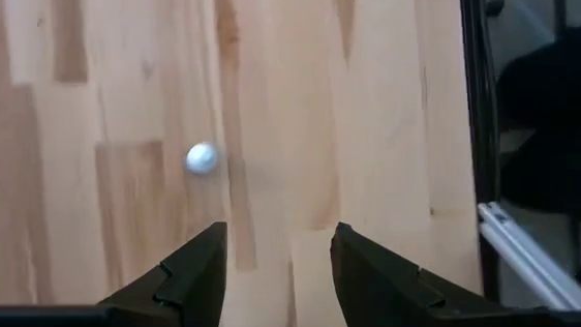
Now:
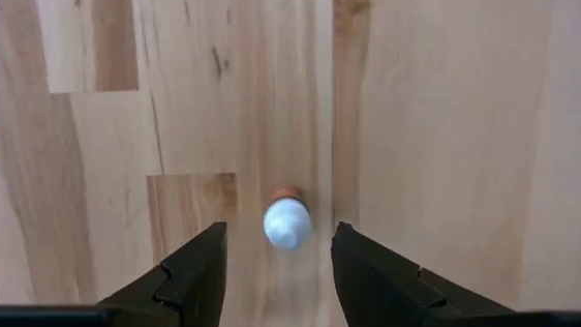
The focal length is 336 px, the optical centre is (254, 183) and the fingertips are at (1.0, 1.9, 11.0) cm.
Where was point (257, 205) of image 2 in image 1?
[178, 161]
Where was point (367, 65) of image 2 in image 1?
[240, 77]
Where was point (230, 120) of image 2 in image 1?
[155, 106]
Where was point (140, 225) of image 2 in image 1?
[88, 182]
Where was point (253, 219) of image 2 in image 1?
[175, 171]
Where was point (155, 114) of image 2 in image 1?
[102, 101]
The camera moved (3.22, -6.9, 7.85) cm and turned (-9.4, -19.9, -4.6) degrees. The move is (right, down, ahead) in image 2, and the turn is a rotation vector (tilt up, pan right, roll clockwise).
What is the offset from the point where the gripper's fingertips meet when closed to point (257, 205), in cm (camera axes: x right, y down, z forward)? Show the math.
Match in image 1: (178, 161)
Lens distortion: small
Corrected for the turn = (178, 161) rotated by (9.4, 19.9, 4.6) degrees = (300, 103)
Parallax in y = 103 - 205 = -102 px
Pixels from centre = 103 - 183 = -80 px
Depth = (focal length * move down - pixels from centre * move ahead) / parallax = (336 * (-6.9) - (-80) * 7.85) / (-102) = (-2318.4 - (-628)) / (-102) = -1690.4 / (-102) = 16.6 cm
Right of the camera = (x - centre x) * depth / focal length = (257 - 254) * 16.6 / 336 = 0.1 cm
Down from the camera = (y - centre y) * depth / focal length = (205 - 183) * 16.6 / 336 = 1.1 cm
From the fingertips = (right, down, depth) - fingertips = (0.1, 1.1, 16.6) - (1.0, 1.9, 11.0) = (-0.9, -0.8, 5.6) cm
Is that point where the fingertips would close? no
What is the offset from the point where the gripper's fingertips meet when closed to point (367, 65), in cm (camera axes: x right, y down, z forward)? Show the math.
Match in image 1: (240, 77)
Lens distortion: small
Corrected for the turn = (240, 77) rotated by (9.4, 19.9, 4.6) degrees = (376, 8)
Parallax in y = 8 - 65 = -57 px
Pixels from centre = 8 - 183 = -175 px
Depth = (focal length * move down - pixels from centre * move ahead) / parallax = (336 * (-6.9) - (-175) * 7.85) / (-57) = (-2318.4 - (-1373.75)) / (-57) = -944.65 / (-57) = 16.6 cm
Right of the camera = (x - centre x) * depth / focal length = (367 - 254) * 16.6 / 336 = 5.6 cm
Down from the camera = (y - centre y) * depth / focal length = (65 - 183) * 16.6 / 336 = -5.8 cm
From the fingertips = (right, down, depth) - fingertips = (5.6, -5.8, 16.6) - (1.0, 1.9, 11.0) = (4.6, -7.7, 5.6) cm
Is that point where the fingertips would close? no
